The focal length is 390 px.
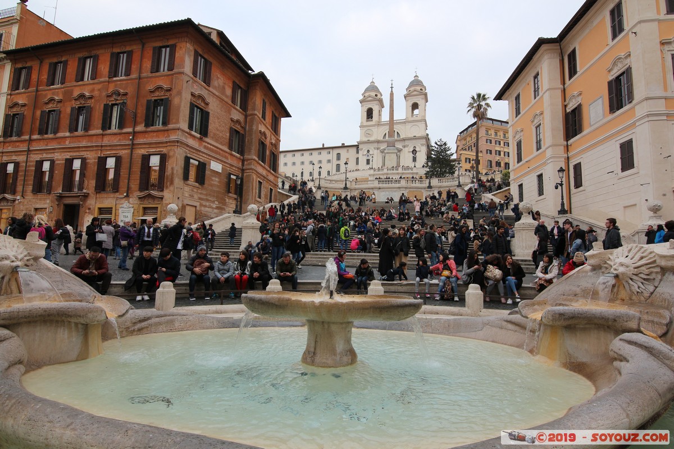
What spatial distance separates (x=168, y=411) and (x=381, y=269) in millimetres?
8993

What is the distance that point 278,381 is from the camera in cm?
369

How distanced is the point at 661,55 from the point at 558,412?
2078cm

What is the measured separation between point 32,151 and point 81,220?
7.05m

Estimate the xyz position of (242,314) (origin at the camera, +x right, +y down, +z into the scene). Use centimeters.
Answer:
(-169, 161, 711)

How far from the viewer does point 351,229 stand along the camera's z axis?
74.8ft

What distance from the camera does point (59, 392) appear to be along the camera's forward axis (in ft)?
10.6

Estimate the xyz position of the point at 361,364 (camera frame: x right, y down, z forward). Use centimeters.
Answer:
(27, 156, 439)

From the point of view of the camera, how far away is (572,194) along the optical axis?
22891 millimetres

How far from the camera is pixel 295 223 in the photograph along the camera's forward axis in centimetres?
1944

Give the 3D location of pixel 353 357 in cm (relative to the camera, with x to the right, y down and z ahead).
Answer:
(18, 148, 437)

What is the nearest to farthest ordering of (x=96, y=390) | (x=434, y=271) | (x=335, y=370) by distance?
(x=96, y=390), (x=335, y=370), (x=434, y=271)

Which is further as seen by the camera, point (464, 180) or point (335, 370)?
point (464, 180)

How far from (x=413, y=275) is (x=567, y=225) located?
4986 mm

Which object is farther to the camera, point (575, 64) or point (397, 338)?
point (575, 64)

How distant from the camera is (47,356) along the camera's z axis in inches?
156

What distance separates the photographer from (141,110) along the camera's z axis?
84.7ft

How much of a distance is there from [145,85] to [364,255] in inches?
763

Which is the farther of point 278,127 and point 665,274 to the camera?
point 278,127

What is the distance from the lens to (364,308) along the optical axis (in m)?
3.78

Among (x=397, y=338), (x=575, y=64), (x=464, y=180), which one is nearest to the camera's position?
(x=397, y=338)

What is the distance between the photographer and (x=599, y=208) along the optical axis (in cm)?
1992

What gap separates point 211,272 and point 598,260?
25.8ft
